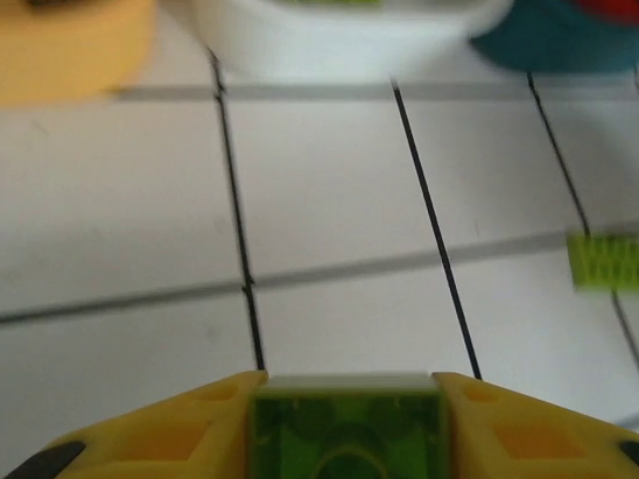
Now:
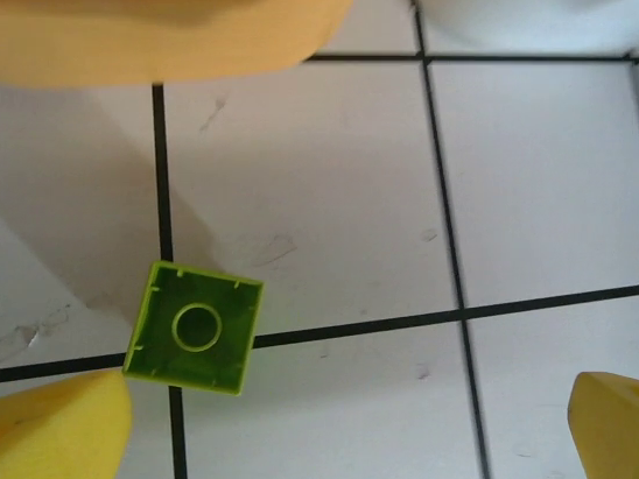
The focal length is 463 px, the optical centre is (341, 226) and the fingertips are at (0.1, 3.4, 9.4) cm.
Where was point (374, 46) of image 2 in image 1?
[178, 87]
